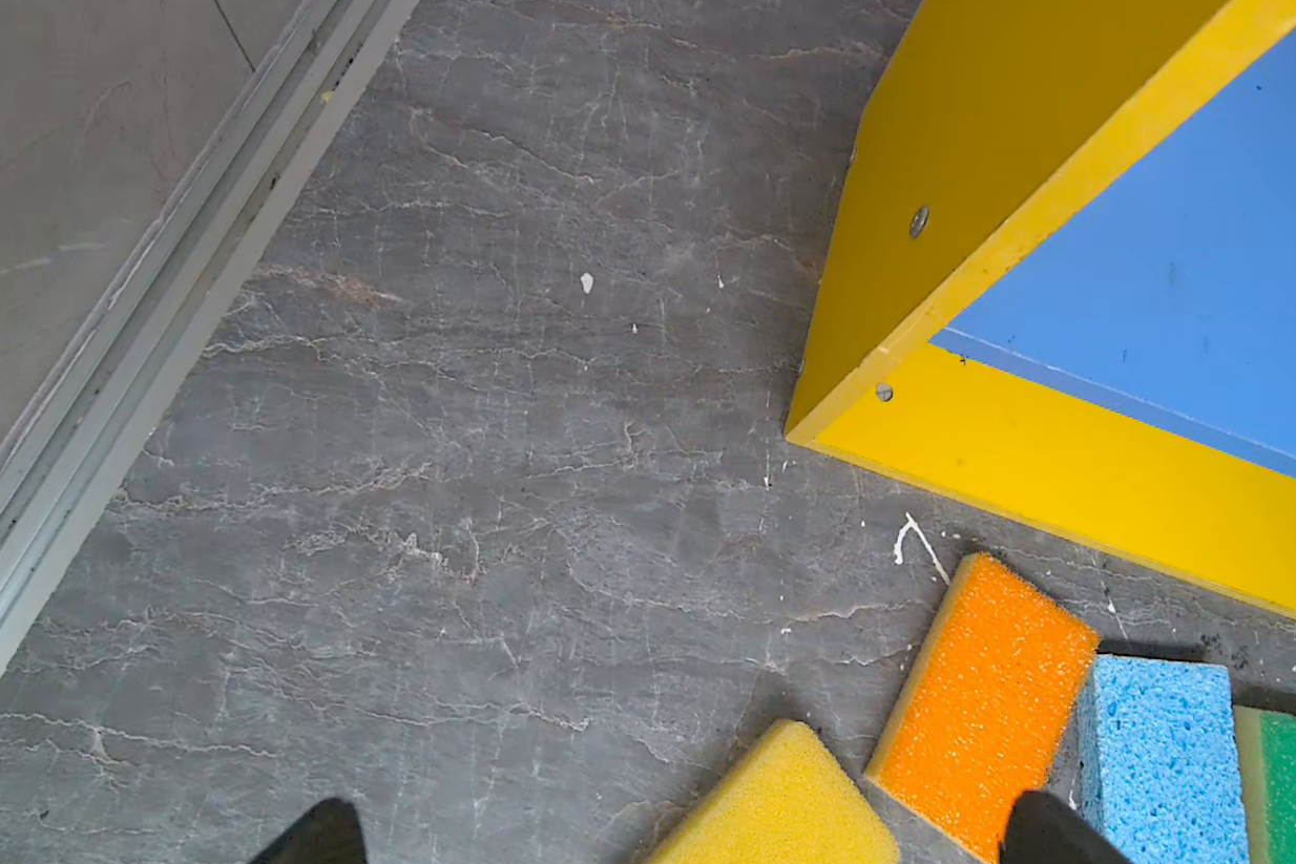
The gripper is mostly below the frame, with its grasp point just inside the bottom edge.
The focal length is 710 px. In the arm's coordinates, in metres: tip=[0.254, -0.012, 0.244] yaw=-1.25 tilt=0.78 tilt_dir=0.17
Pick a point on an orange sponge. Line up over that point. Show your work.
Orange sponge: at (1007, 655)
Where the gripper would land: (604, 731)
Gap right in the picture ≈ 0.189 m
Gap up in the picture ≈ 0.030 m
Picture right, in the arm's axes = (cos(yaw), sin(yaw)) = (cos(-1.25), sin(-1.25)) = (0.315, -0.949)
Picture up, in the arm's axes = (-sin(yaw), cos(yaw)) = (0.949, 0.315)
Move = gap right · picture right + gap up · picture up = 0.189 · (0.315, -0.949) + 0.030 · (0.949, 0.315) = (0.088, -0.170) m
New position = tip + move = (0.254, -0.012) + (0.088, -0.170) = (0.342, -0.182) m
Length of the move = √(0.088² + (-0.170)²) = 0.191 m
Lined up before moving (within 0.02 m)? 0.191 ≥ 0.02, so no
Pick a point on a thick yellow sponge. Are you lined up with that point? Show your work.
Thick yellow sponge: at (776, 861)
Where the gripper would land: (604, 731)
Gap right in the picture ≈ 0.072 m
Gap up in the picture ≈ -0.047 m
Picture right, in the arm's axes = (cos(yaw), sin(yaw)) = (cos(-1.25), sin(-1.25)) = (0.315, -0.949)
Picture up, in the arm's axes = (-sin(yaw), cos(yaw)) = (0.949, 0.315)
Move = gap right · picture right + gap up · picture up = 0.072 · (0.315, -0.949) + (-0.047) · (0.949, 0.315) = (-0.022, -0.083) m
New position = tip + move = (0.254, -0.012) + (-0.022, -0.083) = (0.232, -0.095) m
Length of the move = √((-0.022)² + (-0.083)²) = 0.086 m
Lined up (within 0.02 m)? 0.086 ≥ 0.02, so no
